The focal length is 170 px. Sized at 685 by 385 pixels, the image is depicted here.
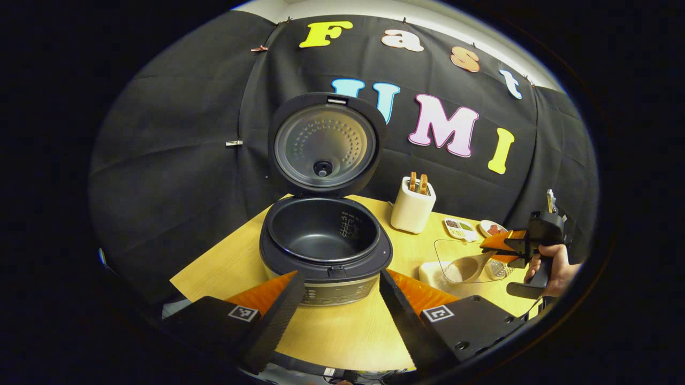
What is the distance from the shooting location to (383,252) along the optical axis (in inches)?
10.44

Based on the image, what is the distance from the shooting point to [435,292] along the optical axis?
8.8cm

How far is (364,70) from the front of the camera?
24.44 inches

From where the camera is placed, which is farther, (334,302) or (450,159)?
(450,159)

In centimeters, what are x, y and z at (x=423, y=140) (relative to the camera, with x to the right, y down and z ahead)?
(38.1, -30.2, 71.3)

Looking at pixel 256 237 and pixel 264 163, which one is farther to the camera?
pixel 264 163

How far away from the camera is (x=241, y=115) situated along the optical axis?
714 millimetres

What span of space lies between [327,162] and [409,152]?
54.3 centimetres

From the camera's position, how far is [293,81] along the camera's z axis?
68.0cm

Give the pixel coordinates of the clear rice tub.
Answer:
[447,252]

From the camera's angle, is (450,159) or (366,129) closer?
(366,129)

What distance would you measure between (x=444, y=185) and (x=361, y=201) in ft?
1.454

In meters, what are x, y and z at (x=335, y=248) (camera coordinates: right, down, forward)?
(-0.019, 0.142, 0.386)

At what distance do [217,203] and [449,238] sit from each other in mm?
1113

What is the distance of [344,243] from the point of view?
407mm

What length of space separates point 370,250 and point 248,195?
2.903ft

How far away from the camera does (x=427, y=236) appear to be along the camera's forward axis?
562mm

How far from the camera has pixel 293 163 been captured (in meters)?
0.346

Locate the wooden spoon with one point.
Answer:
[465,269]

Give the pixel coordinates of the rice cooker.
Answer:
(342, 267)
